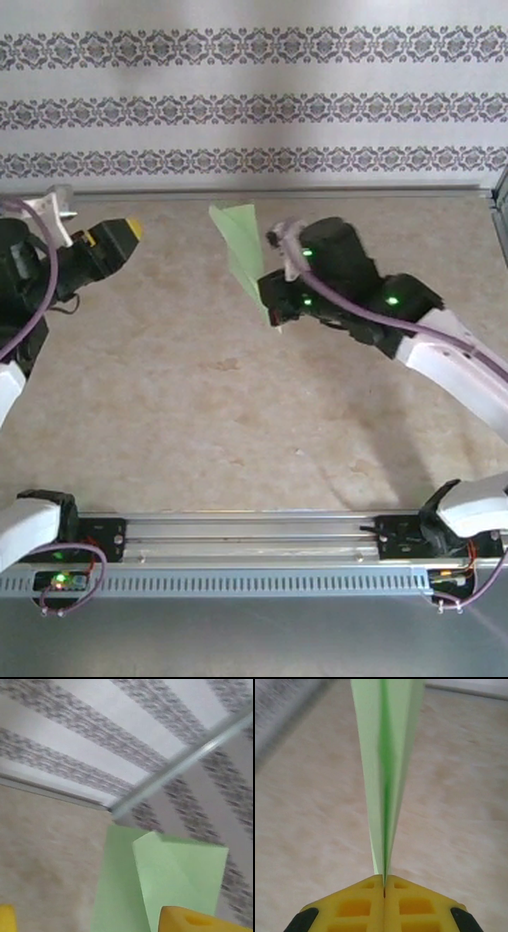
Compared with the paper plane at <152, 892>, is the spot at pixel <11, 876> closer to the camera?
Nope

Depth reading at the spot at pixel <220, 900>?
About 82.8 cm

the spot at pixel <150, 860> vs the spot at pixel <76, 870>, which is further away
The spot at pixel <76, 870>

